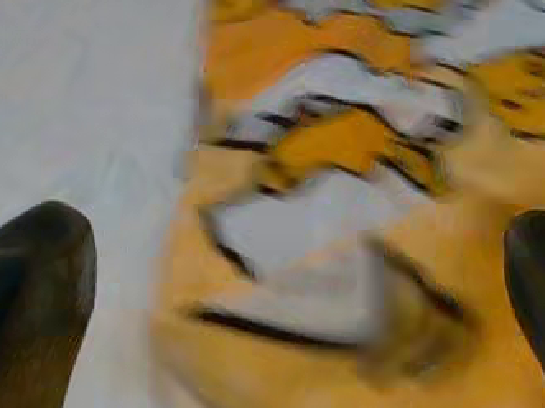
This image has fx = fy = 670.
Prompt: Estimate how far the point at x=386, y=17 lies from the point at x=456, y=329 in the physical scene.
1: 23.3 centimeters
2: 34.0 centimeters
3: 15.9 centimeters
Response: 2

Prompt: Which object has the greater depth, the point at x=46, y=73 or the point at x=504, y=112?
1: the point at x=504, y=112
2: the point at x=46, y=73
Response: 2

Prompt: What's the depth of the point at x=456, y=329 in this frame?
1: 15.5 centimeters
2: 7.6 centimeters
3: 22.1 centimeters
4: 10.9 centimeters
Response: 3

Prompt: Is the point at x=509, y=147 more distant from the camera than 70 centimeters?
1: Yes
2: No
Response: 2

